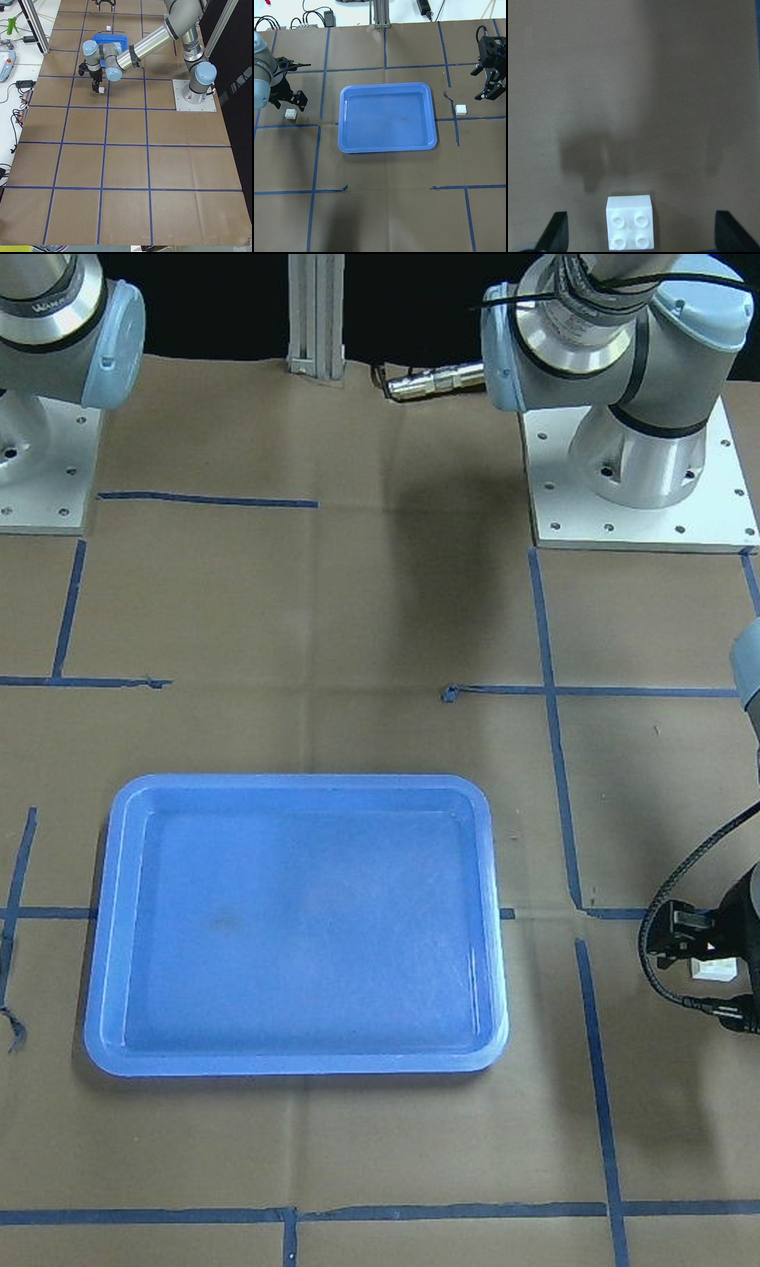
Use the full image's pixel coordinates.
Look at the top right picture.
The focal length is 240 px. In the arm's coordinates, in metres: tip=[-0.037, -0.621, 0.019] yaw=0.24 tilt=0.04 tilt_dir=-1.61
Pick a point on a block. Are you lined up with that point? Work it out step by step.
Block: at (630, 222)
Spot straight below the gripper: (641, 204)
Gap right in the picture: about -0.009 m
Gap up in the picture: about -0.012 m
Picture right, in the arm's axes = (cos(yaw), sin(yaw)) = (cos(0.24), sin(0.24)) = (0.971, 0.238)
Picture up, in the arm's axes = (-sin(yaw), cos(yaw)) = (-0.238, 0.971)
Move = gap right * picture right + gap up * picture up = -0.009 * (0.971, 0.238) + (-0.012) * (-0.238, 0.971) = (-0.006, -0.014) m
Goal = tip + move = (-0.037, -0.621) + (-0.006, -0.014) = (-0.043, -0.635) m
Length of the move = sqrt((-0.006)^2 + (-0.014)^2) = 0.015 m
Lined up (within 0.02 m)? 0.015 < 0.02, so yes
